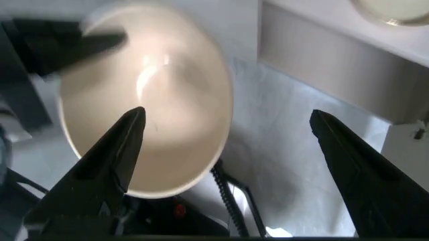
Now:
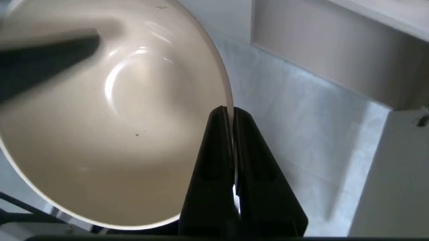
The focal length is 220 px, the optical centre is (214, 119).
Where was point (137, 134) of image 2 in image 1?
[157, 130]
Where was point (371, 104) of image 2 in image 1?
[373, 118]
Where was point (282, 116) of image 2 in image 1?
[287, 128]
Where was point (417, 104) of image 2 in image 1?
[414, 118]
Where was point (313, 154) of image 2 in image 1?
[317, 167]
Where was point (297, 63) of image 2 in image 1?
[301, 79]
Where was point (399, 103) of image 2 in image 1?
[399, 118]
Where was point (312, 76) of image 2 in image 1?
[316, 91]
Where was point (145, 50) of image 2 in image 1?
[169, 62]
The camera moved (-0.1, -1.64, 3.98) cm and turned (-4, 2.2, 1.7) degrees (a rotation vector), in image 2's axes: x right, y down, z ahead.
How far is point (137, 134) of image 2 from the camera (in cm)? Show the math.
Match in image 1: (157, 130)
Lens distortion: small
Without the rotation = (157, 130) rotated by (4, -2.2, -1.7) degrees = (148, 116)
Shift in y = 116 − 134 = -18 px
Pixels from centre = 116 − 119 = -3 px
Depth = (focal length × move down − pixels from centre × move ahead) / shift = (220 × (-1.64) − (-3) × 3.98) / (-18) = (-360.8 − (-11.94)) / (-18) = -348.86 / (-18) = 19.4 cm
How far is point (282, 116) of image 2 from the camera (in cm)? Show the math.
Match in image 1: (287, 128)
Lens distortion: small
Without the rotation = (287, 128) rotated by (4, -2.2, -1.7) degrees = (278, 111)
Shift in y = 111 − 116 = -5 px, too small to triangulate
Depth ≈ 68.9 cm
